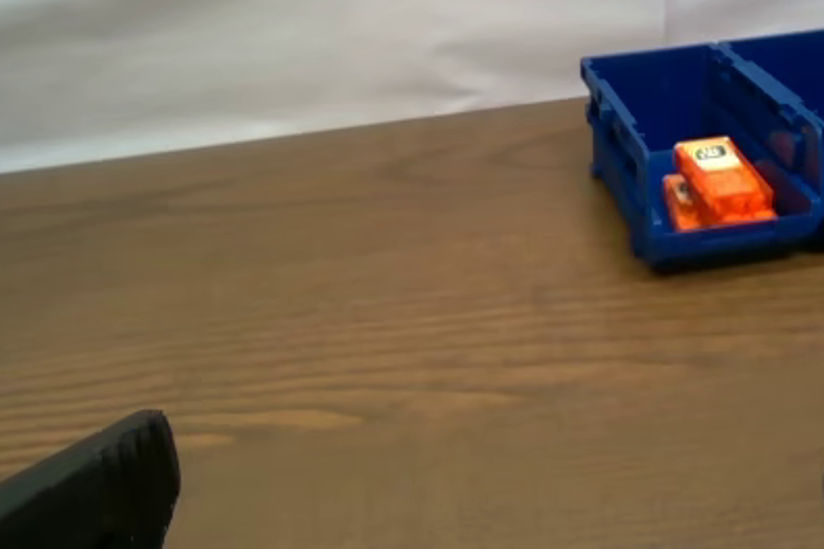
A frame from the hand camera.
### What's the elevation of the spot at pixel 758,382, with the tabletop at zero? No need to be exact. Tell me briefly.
It's 0 cm up.

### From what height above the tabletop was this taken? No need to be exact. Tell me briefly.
The camera is at 25 cm.

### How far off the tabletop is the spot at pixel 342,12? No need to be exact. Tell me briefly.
It's 10 cm up.

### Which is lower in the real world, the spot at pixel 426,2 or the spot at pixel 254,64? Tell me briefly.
It's the spot at pixel 254,64.

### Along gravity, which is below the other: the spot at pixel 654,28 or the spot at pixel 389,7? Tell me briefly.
The spot at pixel 654,28 is lower.

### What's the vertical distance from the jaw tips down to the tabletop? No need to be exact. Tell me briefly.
The drop is 17 cm.

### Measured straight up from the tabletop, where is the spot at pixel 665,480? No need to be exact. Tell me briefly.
Its height is 0 cm.

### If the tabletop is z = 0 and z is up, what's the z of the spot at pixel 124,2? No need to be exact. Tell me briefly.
It's 14 cm up.

